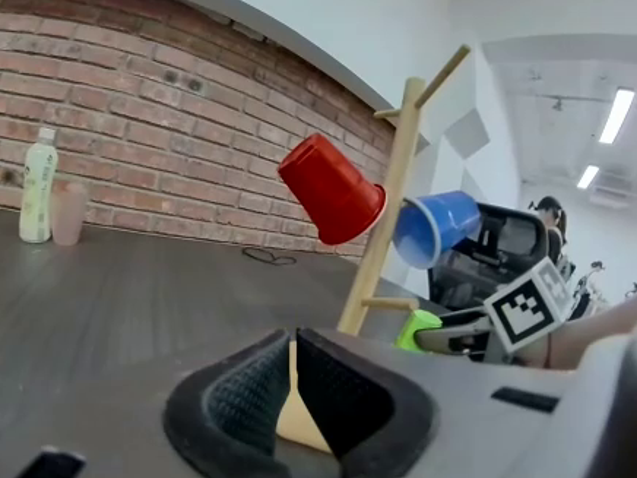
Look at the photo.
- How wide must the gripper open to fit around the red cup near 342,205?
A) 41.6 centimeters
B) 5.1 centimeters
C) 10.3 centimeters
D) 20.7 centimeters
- B
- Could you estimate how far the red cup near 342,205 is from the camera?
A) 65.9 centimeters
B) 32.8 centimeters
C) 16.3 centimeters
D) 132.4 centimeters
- C
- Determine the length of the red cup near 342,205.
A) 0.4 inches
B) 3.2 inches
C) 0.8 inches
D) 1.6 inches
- B
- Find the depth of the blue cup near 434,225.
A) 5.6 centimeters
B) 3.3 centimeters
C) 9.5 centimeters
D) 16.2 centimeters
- D
